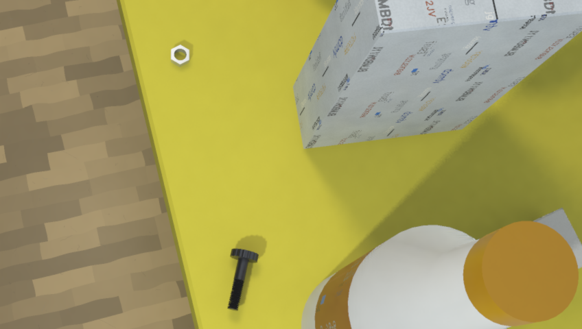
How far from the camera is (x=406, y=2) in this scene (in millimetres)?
363

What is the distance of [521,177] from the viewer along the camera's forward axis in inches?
21.31

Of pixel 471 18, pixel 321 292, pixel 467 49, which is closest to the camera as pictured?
pixel 471 18

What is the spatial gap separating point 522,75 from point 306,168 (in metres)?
0.13

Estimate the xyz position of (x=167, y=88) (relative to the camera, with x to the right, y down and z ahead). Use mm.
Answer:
(-67, -41, 522)

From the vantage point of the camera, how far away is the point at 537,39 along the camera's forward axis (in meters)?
0.40

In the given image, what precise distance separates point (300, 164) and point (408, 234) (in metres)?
0.16

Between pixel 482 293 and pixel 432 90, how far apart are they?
179 millimetres

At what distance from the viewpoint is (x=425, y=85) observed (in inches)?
17.29

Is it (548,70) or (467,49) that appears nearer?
(467,49)

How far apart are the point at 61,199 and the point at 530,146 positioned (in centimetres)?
83.6

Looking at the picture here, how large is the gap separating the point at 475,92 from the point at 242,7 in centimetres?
14.7

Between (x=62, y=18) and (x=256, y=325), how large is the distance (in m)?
0.91

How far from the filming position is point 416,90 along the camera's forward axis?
17.50 inches

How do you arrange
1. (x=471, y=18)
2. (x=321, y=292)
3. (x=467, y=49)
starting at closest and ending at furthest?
(x=471, y=18)
(x=467, y=49)
(x=321, y=292)

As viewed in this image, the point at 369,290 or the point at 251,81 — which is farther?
the point at 251,81

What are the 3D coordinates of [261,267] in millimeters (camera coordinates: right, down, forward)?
(-16, 54, 507)

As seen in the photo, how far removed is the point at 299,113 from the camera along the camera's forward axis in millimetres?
523

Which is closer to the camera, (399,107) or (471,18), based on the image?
(471,18)

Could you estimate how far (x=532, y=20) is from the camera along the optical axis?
1.225 feet

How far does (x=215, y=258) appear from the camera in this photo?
0.50 metres

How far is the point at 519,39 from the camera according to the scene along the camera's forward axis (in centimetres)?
39.4

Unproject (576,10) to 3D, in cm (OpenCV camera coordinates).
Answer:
(11.0, -5.9, 37.3)
